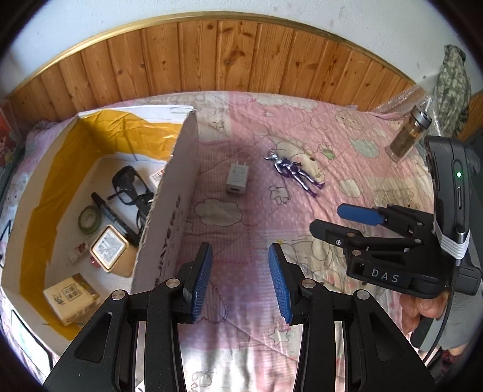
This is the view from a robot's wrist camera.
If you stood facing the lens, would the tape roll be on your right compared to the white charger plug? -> yes
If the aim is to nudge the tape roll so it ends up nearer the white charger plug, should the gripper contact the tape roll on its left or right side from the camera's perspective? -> left
